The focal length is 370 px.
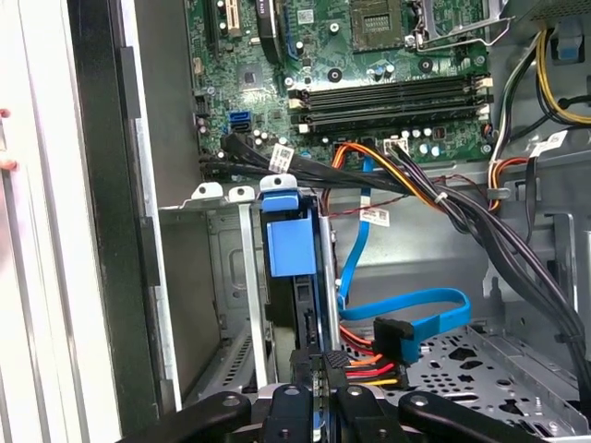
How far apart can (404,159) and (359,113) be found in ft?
0.198

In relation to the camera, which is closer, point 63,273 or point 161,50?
point 161,50

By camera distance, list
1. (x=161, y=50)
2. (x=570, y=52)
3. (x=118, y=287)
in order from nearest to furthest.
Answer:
(x=118, y=287), (x=161, y=50), (x=570, y=52)

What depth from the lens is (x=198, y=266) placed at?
28.9 cm

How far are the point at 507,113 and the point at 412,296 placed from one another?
194 millimetres

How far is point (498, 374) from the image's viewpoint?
24.4 cm

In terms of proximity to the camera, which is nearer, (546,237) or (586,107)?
(546,237)

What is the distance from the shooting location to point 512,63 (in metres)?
0.307

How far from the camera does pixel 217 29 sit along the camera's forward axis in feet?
1.008

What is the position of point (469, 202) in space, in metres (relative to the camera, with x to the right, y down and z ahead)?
(0.120, -0.017, 0.248)

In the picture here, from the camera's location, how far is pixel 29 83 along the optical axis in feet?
1.124

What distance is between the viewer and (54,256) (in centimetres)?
35.0

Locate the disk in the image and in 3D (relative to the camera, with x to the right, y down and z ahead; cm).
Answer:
(288, 242), at (-0.3, 0.7, 17.4)

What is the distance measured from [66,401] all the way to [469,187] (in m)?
0.429

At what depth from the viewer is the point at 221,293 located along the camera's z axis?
1.093 ft

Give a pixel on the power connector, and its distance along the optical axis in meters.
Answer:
(395, 376), 0.178 meters

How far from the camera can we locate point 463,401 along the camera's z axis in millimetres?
218

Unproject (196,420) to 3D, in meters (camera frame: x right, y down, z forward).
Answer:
(-0.026, 0.052, 0.097)

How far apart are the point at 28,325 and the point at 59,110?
211mm

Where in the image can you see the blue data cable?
(404,303)
